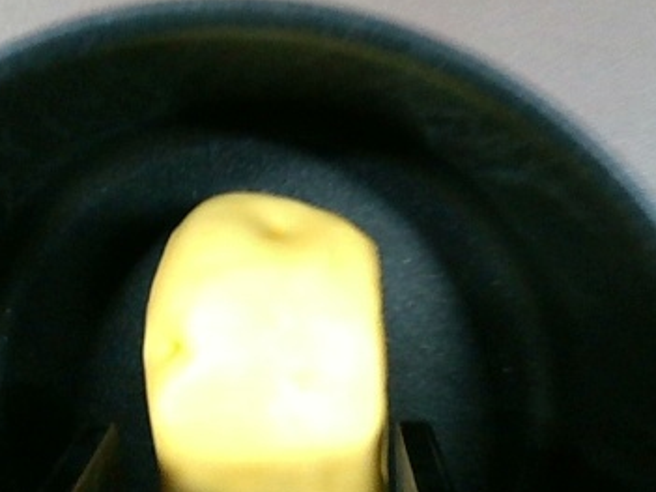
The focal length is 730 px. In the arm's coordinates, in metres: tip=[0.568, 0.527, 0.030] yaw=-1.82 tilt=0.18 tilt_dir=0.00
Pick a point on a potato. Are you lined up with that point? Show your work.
Potato: at (262, 393)
Spot straight below the gripper: (255, 453)
Gap right in the picture: about 0.004 m
Gap up in the picture: about 0.017 m
Picture right, in the arm's axes = (cos(yaw), sin(yaw)) = (cos(-1.82), sin(-1.82)) = (-0.247, -0.969)
Picture up, in the arm's axes = (-sin(yaw), cos(yaw)) = (0.969, -0.247)
Move = gap right * picture right + gap up * picture up = 0.004 * (-0.247, -0.969) + 0.017 * (0.969, -0.247) = (0.015, -0.008) m
Target = tip + move = (0.568, 0.527) + (0.015, -0.008) = (0.583, 0.519) m
Distance to move = sqrt(0.015^2 + (-0.008)^2) = 0.017 m
Lined up (within 0.02 m)? 0.017 < 0.02, so yes
